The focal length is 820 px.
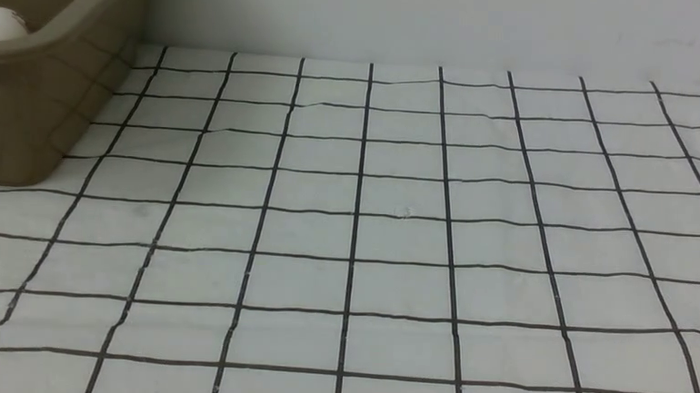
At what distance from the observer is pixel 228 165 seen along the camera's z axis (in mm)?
466

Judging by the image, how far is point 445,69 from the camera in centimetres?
58.3

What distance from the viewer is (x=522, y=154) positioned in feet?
1.589

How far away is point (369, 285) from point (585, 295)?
0.099 meters

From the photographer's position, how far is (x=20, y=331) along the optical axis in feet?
1.124

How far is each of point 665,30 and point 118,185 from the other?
365 millimetres

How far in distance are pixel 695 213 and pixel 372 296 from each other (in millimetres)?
188

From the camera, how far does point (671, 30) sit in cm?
55.3

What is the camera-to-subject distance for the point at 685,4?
0.544 metres

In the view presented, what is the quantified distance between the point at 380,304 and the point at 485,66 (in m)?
0.269

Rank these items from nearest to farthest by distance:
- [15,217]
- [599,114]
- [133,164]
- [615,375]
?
1. [615,375]
2. [15,217]
3. [133,164]
4. [599,114]

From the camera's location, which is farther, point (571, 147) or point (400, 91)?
point (400, 91)

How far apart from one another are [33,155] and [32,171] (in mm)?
10

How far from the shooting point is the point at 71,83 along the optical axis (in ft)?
1.435

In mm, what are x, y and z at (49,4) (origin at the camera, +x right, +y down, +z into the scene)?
(-200, -127, 566)

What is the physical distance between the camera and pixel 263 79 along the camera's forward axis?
1.844 ft

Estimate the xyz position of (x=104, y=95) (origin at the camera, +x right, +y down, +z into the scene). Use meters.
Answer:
(-0.150, -0.061, 0.511)

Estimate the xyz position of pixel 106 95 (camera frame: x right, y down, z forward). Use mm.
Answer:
(-150, -62, 517)

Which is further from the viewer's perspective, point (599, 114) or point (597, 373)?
point (599, 114)

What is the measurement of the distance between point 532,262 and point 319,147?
0.152 meters

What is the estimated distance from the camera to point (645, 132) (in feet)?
1.674

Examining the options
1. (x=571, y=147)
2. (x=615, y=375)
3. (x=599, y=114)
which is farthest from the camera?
(x=599, y=114)

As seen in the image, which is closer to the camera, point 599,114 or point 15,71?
point 15,71
